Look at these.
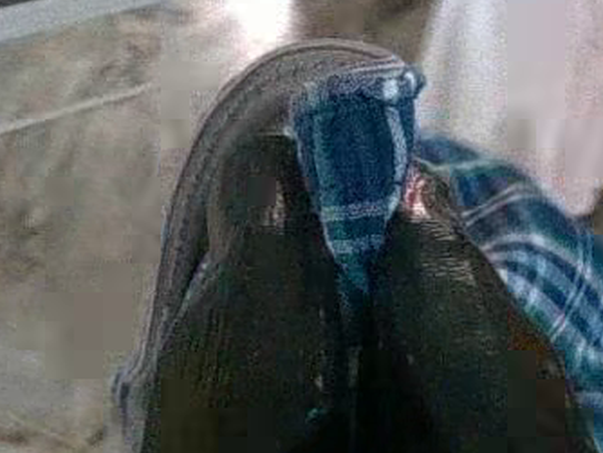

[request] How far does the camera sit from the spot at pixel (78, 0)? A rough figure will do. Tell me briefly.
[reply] I'd say 85 centimeters.
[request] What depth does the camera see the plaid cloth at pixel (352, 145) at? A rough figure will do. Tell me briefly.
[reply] Depth: 7 centimeters.
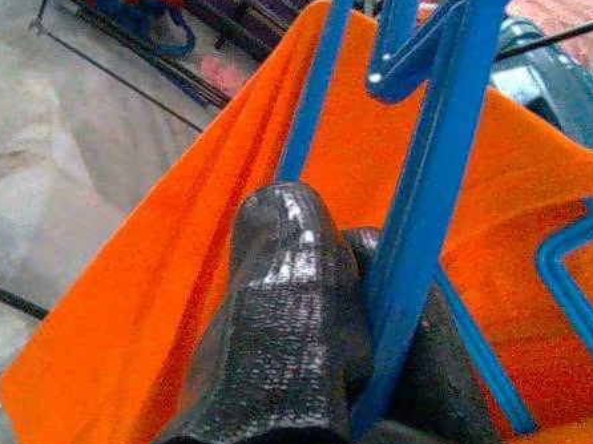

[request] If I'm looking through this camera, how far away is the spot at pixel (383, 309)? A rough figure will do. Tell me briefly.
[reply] The camera is 7 centimeters from the spot at pixel (383, 309).
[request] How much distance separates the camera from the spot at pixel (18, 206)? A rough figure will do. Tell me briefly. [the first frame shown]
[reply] It's about 128 centimeters away.
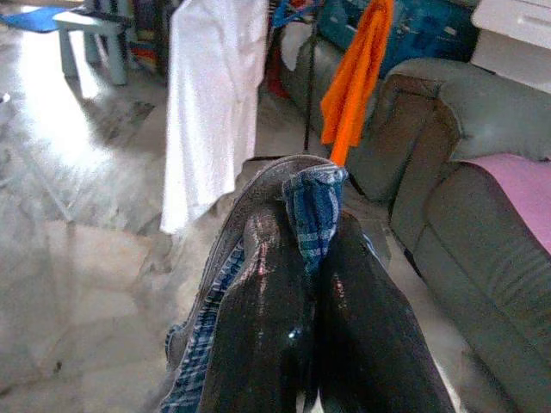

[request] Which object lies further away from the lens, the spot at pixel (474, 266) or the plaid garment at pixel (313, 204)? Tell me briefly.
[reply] It's the spot at pixel (474, 266).
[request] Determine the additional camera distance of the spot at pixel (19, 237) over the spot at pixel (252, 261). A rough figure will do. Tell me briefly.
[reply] That's about 87 centimeters.
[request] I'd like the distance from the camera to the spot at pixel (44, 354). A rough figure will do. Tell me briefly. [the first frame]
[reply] Depth: 108 centimeters.
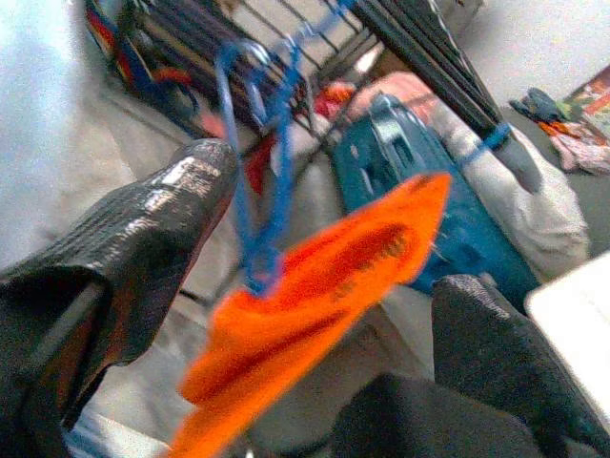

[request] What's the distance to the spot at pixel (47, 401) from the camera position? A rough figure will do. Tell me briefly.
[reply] It's 7 centimeters away.
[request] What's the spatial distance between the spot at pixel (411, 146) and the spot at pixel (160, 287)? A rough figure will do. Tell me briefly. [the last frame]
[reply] Just about 93 centimeters.
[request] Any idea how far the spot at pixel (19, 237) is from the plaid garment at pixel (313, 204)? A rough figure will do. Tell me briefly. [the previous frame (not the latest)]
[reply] I'd say 112 centimeters.
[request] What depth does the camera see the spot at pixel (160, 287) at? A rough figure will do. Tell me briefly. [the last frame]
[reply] It's about 6 centimeters away.
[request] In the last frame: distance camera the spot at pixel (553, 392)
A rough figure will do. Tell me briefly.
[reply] I'd say 7 centimeters.
